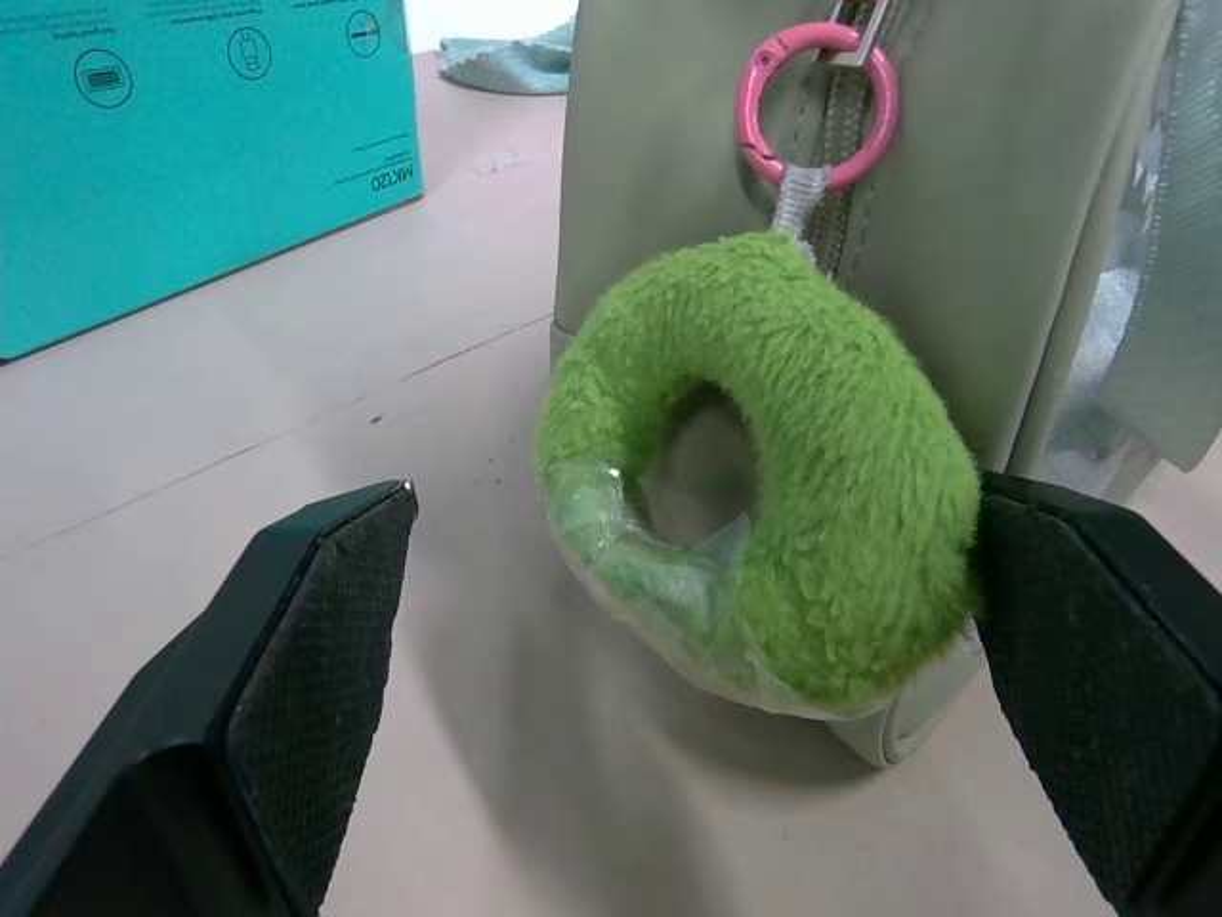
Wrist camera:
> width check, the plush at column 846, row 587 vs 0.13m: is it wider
no
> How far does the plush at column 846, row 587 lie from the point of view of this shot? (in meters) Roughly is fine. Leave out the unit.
0.09
